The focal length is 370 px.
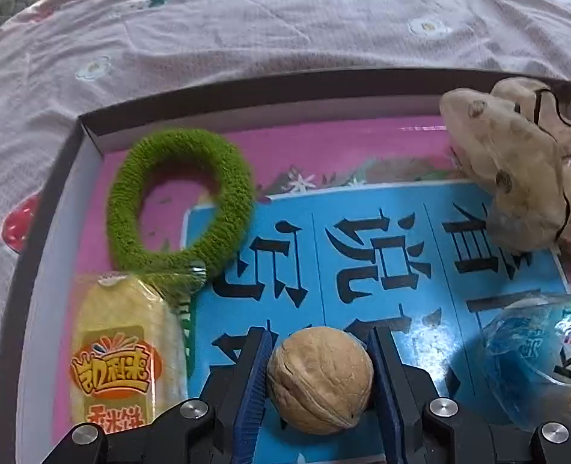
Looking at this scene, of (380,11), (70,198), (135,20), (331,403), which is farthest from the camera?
(135,20)

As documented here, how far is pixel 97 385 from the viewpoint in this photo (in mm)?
103

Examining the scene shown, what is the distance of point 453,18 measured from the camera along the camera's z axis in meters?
0.254

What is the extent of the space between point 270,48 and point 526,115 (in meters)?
0.168

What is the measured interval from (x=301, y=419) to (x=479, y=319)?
8.0cm

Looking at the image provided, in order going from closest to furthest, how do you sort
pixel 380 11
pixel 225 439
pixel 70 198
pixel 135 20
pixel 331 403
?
pixel 225 439 → pixel 331 403 → pixel 70 198 → pixel 380 11 → pixel 135 20

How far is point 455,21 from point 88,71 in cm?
31.1

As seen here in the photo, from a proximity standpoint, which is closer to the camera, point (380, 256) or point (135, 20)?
point (380, 256)

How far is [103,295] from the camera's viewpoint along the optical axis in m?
0.119

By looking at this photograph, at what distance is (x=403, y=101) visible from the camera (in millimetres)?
187

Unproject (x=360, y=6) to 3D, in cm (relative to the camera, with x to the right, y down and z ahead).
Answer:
(6.0, -19.5, 27.3)

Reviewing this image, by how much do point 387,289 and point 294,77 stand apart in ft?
0.383

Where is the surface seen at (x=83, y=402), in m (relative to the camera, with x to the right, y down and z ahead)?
(-0.069, 0.055, 0.101)

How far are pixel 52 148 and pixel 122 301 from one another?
16.6 cm

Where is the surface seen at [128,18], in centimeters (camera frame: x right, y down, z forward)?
(-17.0, -22.2, 31.8)

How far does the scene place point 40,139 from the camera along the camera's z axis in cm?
22.3

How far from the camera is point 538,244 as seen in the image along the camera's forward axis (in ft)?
0.399

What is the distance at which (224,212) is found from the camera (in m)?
0.148

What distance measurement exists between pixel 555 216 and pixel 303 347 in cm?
10.0

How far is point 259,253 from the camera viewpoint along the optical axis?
15.5 cm

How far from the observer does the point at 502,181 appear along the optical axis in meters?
0.121

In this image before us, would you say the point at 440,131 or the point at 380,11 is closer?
the point at 440,131

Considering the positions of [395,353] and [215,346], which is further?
[215,346]
